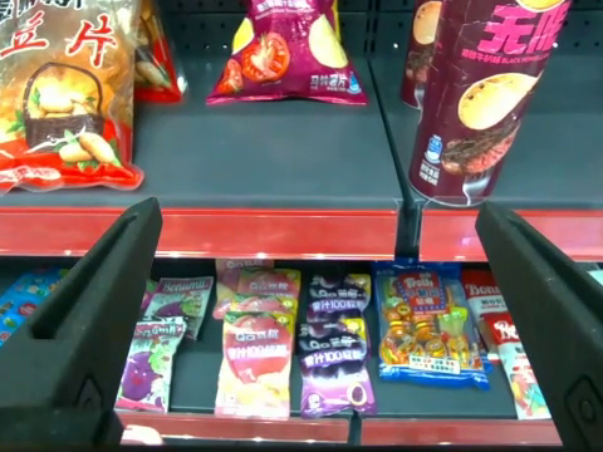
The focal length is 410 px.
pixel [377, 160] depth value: 353 mm.
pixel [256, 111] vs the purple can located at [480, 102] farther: Pixel [256, 111].
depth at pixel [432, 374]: 617 mm.
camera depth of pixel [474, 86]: 254 mm.
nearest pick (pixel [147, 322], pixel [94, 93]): Pixel [94, 93].
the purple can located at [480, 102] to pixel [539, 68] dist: 35 mm.
